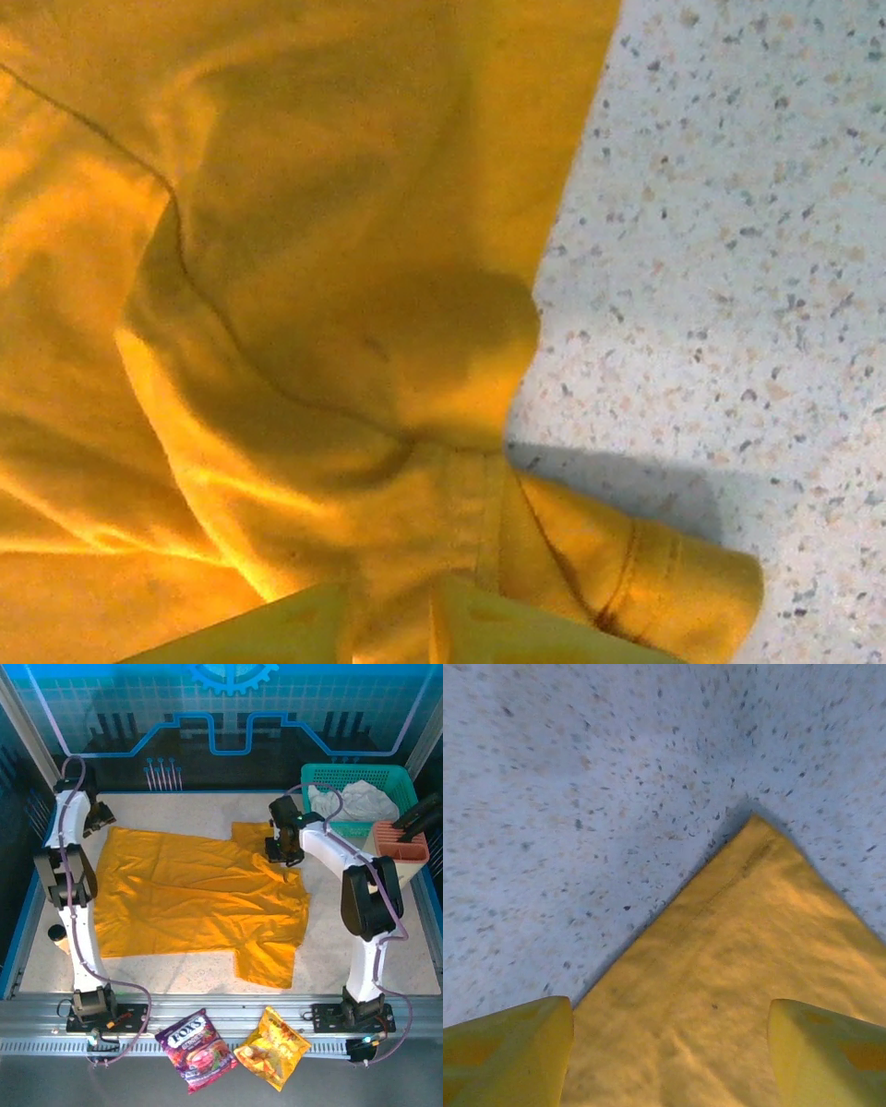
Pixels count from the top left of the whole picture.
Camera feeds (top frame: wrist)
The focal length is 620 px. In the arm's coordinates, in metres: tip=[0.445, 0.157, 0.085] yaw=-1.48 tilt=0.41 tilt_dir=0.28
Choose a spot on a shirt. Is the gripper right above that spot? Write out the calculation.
Shirt: pixel (266, 234)
Going straight down, the gripper lands at: (404, 532)
Offset right in the image ≈ -0.031 m
Offset up in the image ≈ 0.066 m
Image right, in the arm's axes = (cos(yaw), sin(yaw)) = (cos(-1.48), sin(-1.48)) = (0.091, -0.996)
Image up, in the arm's axes = (-sin(yaw), cos(yaw)) = (0.996, 0.091)
Move = offset right × image right + offset up × image up = -0.031 × (0.091, -0.996) + 0.066 × (0.996, 0.091) = (0.063, 0.037) m
Target = tip + move = (0.445, 0.157) + (0.063, 0.037) = (0.508, 0.194) m
Distance to move = √(0.063² + 0.037²) = 0.073 m
Lined up (within 0.02 m)? 0.073 ≥ 0.02, so no
